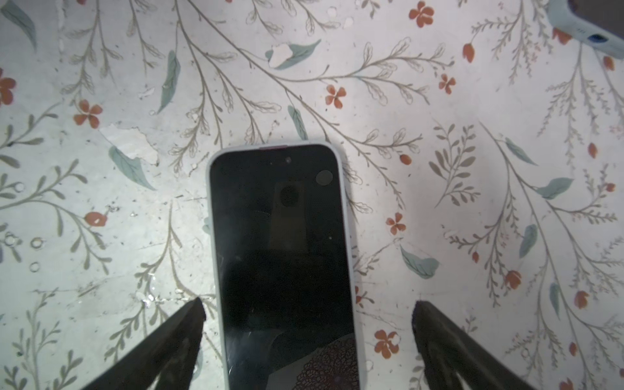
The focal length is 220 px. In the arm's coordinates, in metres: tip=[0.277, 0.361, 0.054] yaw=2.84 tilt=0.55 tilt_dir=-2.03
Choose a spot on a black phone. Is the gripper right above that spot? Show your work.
Black phone: at (283, 252)
Going straight down, the gripper lands at: (302, 288)
Gap right in the picture ≈ -0.010 m
Gap up in the picture ≈ 0.020 m
Picture right, in the arm's axes = (cos(yaw), sin(yaw)) = (cos(2.84), sin(2.84)) = (-0.955, 0.297)
Picture up, in the arm's axes = (-sin(yaw), cos(yaw)) = (-0.297, -0.955)
Move = gap right × picture right + gap up × picture up = -0.010 × (-0.955, 0.297) + 0.020 × (-0.297, -0.955) = (0.004, -0.022) m
Goal = tip + move = (0.277, 0.361) + (0.004, -0.022) = (0.281, 0.339) m
Distance to move = √(0.004² + (-0.022)²) = 0.022 m
Lined up (within 0.02 m)? 0.022 ≥ 0.02, so no
